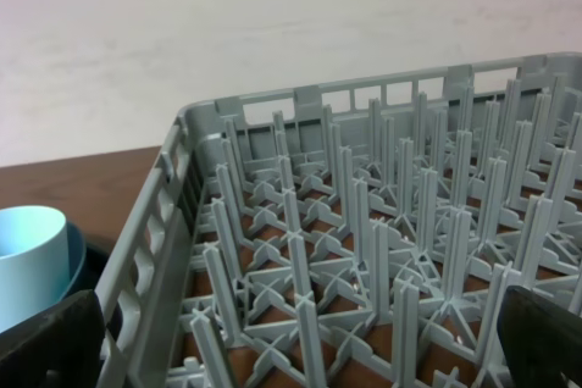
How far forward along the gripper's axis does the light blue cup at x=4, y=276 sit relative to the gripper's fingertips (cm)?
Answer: 13.6 cm.
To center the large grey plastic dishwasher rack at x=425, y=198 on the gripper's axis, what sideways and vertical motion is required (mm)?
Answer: Right 101 mm and down 77 mm.
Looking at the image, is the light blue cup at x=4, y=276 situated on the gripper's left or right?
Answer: Left.
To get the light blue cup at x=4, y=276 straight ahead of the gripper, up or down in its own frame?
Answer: Down.
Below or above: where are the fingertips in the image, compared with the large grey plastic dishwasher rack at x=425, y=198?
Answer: Below.
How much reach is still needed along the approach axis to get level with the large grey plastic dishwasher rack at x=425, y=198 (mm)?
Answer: 213 mm.
